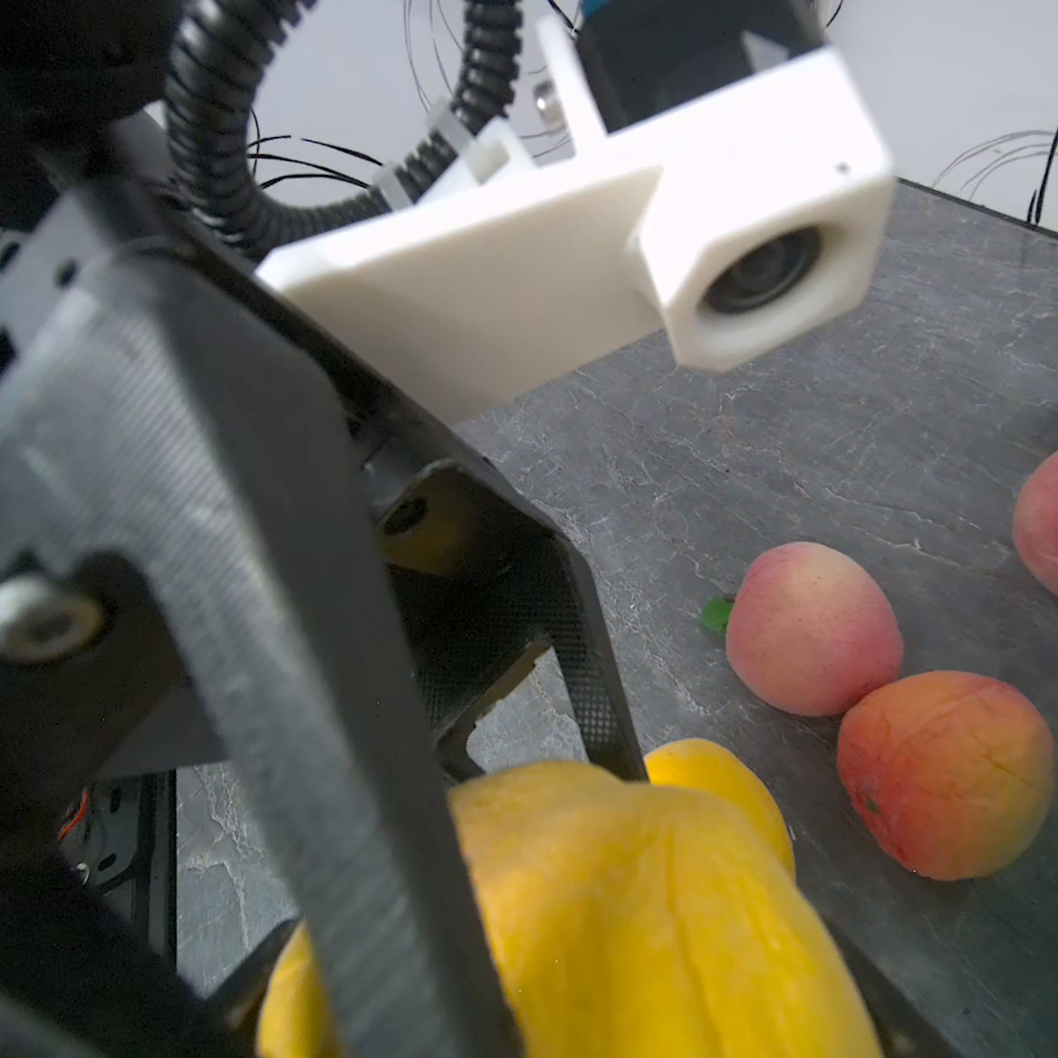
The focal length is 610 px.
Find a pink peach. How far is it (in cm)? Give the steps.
Pixel: (817, 647)
Opposite edges: (737, 675), (877, 585)
Apparent size = sqrt((877 - 737)^2 + (675 - 585)^2) = 166 px
Physical size ≈ 7.0 cm
Depth = focal length * physical size / apparent size = 610 * 7.0 / 166 = 25.7 cm
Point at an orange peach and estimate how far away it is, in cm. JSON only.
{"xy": [944, 741], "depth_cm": 21.5}
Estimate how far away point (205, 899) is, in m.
0.319
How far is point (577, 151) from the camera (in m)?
0.081
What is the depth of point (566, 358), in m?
0.106
